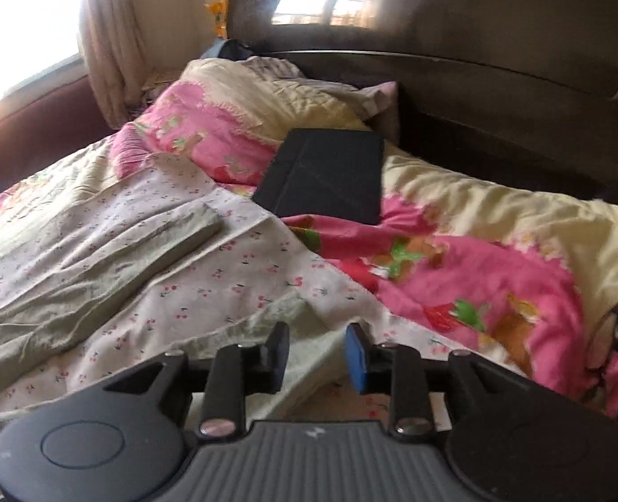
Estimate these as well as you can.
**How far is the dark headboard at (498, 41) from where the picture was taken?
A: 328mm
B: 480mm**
A

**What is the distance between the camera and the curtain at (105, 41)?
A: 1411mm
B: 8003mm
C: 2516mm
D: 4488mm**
A

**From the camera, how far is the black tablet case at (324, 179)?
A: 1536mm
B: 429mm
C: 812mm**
B

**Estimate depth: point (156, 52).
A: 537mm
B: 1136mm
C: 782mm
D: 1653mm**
D

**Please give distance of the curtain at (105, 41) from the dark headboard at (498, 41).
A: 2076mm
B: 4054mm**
A

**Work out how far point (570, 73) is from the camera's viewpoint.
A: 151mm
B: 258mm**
B

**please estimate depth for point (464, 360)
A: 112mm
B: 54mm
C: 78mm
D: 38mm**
C

